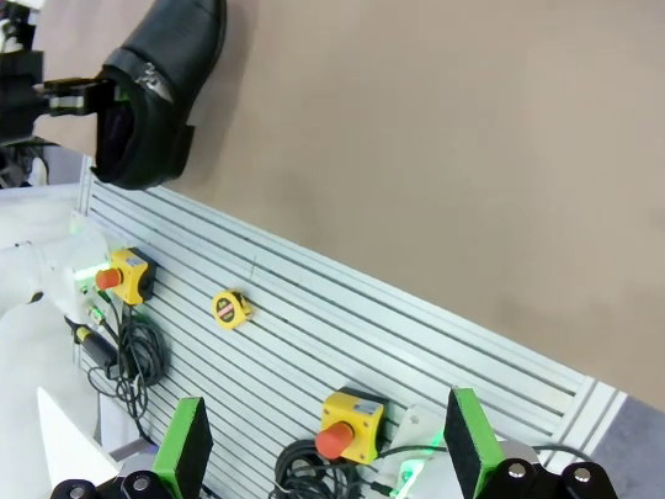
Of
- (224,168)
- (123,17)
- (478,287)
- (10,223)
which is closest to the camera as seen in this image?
(478,287)

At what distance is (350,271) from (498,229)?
0.856ft

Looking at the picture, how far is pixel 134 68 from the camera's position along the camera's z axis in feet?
1.224

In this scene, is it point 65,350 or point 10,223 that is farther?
point 65,350

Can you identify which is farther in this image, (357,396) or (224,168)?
(357,396)

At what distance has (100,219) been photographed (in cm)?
85.7

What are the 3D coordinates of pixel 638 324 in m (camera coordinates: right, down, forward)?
(0.246, 0.056, 0.296)

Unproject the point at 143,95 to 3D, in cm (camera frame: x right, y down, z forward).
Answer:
(-17.7, -14.8, 38.1)

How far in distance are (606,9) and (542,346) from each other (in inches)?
11.21

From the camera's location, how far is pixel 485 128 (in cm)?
34.2

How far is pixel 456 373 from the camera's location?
520 mm

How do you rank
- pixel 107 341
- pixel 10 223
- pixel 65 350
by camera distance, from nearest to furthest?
pixel 107 341 → pixel 10 223 → pixel 65 350

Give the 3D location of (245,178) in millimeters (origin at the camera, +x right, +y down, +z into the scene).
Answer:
(-93, -77, 470)

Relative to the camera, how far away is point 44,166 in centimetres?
240.3

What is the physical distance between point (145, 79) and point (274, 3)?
15.7cm

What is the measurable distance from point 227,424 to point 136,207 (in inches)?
17.26

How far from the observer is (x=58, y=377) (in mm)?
1947

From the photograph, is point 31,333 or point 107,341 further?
point 31,333

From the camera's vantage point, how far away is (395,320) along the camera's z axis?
1.818 ft

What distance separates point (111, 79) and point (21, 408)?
2120 mm

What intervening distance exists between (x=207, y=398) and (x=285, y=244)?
34.7 centimetres

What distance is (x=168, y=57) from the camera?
38.8 cm

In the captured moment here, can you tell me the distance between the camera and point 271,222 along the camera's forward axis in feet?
1.508
